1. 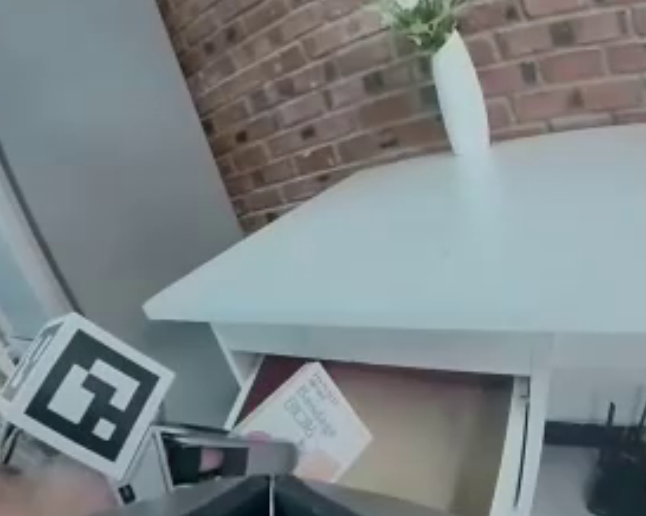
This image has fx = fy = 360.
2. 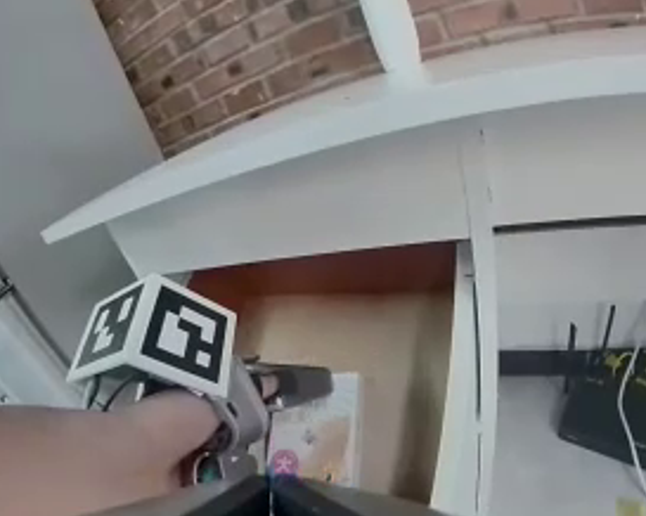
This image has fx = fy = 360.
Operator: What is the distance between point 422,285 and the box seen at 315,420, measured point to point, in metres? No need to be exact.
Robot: 0.17 m.
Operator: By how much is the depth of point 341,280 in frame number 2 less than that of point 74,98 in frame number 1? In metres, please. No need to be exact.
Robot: 0.17 m.
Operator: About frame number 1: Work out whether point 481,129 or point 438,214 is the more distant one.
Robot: Point 481,129.
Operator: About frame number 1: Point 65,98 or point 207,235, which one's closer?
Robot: Point 65,98.
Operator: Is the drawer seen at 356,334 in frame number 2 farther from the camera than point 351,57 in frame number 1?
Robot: No.
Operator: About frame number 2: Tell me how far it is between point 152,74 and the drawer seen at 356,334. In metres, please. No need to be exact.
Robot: 0.81 m.
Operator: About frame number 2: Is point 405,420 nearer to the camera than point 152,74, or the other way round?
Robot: Point 405,420.
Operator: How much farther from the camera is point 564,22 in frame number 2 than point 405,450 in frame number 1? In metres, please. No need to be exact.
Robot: 0.16 m.
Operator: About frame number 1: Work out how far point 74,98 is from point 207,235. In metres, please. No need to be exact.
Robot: 0.41 m.
